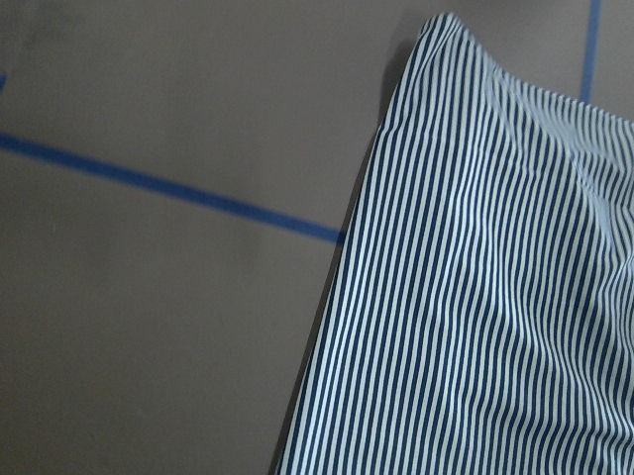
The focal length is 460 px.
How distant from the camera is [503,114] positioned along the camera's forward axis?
0.335 metres

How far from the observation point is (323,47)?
32.4 centimetres

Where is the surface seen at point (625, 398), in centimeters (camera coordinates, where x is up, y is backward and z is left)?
(-11.3, -32.7, -22.0)

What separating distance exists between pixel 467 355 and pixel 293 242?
139 millimetres

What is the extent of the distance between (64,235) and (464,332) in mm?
260

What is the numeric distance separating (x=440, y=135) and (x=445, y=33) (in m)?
0.074

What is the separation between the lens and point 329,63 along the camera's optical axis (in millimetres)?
323

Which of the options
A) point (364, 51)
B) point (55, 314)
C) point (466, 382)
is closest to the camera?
point (55, 314)

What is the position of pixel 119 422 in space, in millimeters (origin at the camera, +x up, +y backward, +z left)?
(-105, -265, 114)

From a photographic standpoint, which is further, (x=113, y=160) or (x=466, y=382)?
(x=466, y=382)

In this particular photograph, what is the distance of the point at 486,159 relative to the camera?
332mm

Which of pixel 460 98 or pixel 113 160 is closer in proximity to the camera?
pixel 113 160

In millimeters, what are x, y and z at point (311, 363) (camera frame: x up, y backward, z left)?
(-78, -291, 4)

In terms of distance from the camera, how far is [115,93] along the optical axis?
289 millimetres

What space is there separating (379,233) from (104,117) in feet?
0.623

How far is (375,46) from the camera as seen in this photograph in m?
0.333

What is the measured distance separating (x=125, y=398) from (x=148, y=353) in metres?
0.028

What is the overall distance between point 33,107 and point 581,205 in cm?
37.5

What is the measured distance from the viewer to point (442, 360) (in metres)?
0.305

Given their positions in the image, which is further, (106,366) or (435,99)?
(435,99)

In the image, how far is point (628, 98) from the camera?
37.4 centimetres

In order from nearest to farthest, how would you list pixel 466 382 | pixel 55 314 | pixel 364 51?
pixel 55 314 < pixel 466 382 < pixel 364 51

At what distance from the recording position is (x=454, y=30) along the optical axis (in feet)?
1.087
